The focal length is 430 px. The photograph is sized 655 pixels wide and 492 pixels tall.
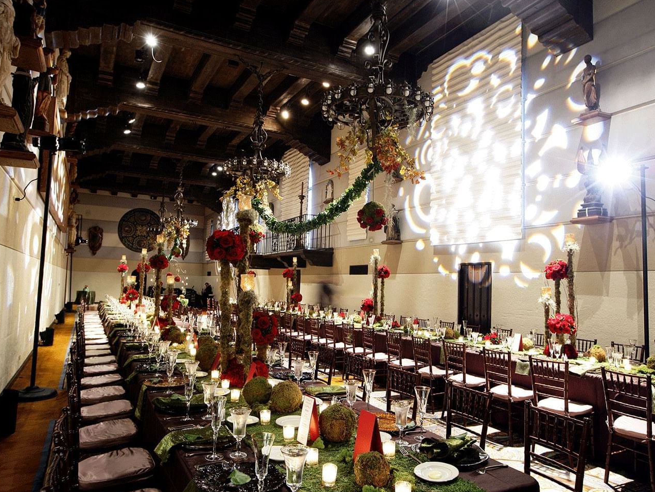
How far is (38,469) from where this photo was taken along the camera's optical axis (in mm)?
3111

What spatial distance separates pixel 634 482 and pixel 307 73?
735 cm

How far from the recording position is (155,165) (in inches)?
643

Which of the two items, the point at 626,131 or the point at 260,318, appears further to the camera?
the point at 626,131

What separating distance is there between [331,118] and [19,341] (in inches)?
192

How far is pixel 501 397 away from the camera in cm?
399

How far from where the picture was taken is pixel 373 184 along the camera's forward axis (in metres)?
11.0

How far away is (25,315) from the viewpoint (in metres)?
5.95

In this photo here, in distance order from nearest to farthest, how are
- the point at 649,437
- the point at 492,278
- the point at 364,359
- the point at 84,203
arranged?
the point at 649,437, the point at 364,359, the point at 492,278, the point at 84,203

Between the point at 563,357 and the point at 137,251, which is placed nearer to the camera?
the point at 563,357

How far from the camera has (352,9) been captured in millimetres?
7290

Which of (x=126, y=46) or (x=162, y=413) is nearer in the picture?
(x=162, y=413)

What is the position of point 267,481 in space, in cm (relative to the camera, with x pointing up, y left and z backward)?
(-87, 22, -160)

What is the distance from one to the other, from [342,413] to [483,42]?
8079 mm

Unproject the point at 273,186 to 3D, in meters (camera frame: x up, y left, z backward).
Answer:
(1.11, 1.01, -8.21)

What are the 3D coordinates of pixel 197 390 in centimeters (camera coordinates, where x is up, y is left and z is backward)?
(-99, 89, -299)

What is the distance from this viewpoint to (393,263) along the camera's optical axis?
33.1 feet

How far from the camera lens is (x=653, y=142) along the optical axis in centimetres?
555

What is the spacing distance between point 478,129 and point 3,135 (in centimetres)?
717

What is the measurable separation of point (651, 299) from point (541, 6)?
423 centimetres

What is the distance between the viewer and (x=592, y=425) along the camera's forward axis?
12.1ft

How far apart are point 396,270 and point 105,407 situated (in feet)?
24.4

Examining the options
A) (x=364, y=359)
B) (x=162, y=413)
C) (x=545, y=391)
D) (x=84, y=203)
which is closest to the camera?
(x=162, y=413)
